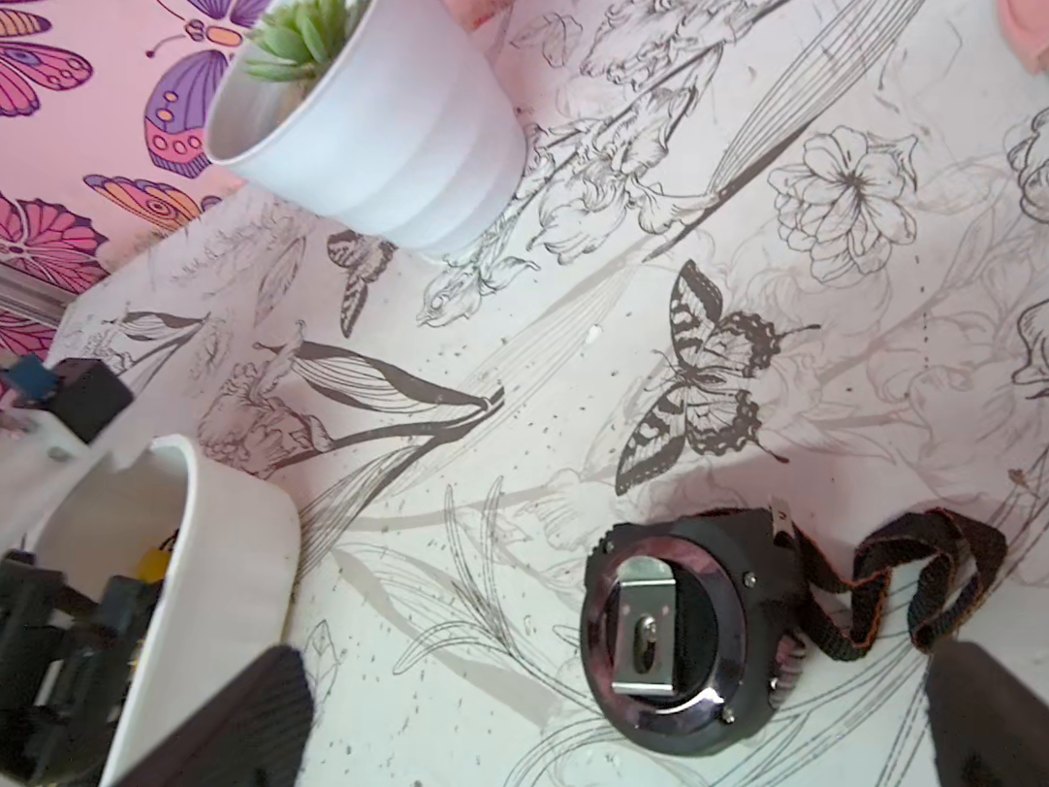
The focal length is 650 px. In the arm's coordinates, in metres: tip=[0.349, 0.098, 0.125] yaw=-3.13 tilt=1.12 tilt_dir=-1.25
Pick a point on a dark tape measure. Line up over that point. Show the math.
Dark tape measure: pixel (701, 607)
Spot straight below the gripper: (845, 722)
Offset right in the image ≈ -0.025 m
Offset up in the image ≈ 0.024 m
Image right, in the arm's axes = (cos(yaw), sin(yaw)) = (cos(-3.13), sin(-3.13)) = (-1.000, -0.012)
Image up, in the arm's axes = (-sin(yaw), cos(yaw)) = (0.012, -1.000)
Move = offset right * image right + offset up * image up = -0.025 * (-1.000, -0.012) + 0.024 * (0.012, -1.000) = (0.025, -0.024) m
Target = tip + move = (0.349, 0.098) + (0.025, -0.024) = (0.374, 0.074) m
Distance to move = sqrt(0.025^2 + (-0.024)^2) = 0.035 m
Lined up before the move (within 0.02 m)? 0.035 >= 0.02, so no
